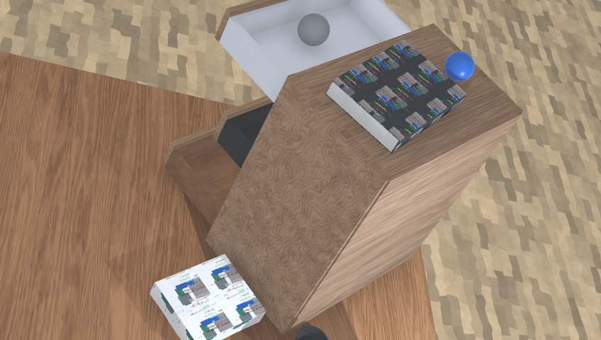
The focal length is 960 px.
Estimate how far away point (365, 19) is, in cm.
200.5
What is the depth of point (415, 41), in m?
1.862
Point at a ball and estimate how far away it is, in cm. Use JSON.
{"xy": [313, 29], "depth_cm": 183.5}
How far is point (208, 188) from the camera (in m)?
1.972
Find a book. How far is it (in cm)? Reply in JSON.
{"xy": [395, 95], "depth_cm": 167.2}
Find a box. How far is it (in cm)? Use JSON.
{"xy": [208, 301], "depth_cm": 183.7}
